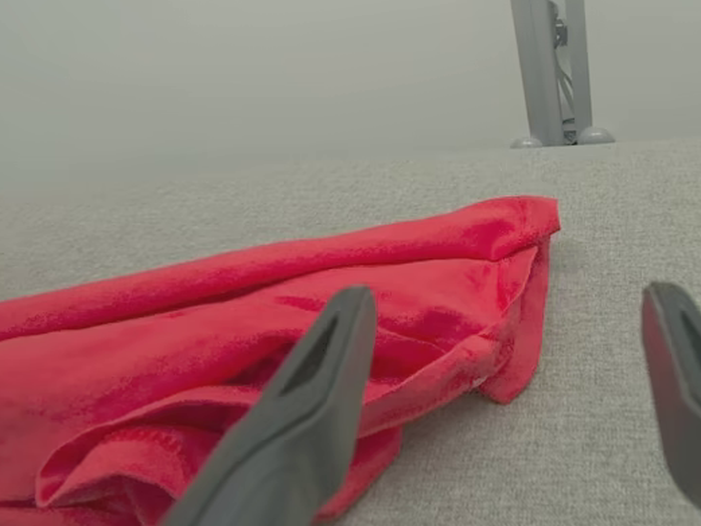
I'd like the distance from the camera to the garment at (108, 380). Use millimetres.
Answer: 188 millimetres
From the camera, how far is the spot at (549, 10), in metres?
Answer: 0.607 metres
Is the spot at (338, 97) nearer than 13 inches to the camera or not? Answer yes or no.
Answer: no
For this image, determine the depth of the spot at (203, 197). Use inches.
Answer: 17.1 inches
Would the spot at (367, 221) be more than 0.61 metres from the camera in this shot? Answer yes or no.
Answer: no
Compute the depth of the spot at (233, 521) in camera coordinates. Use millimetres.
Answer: 71 millimetres
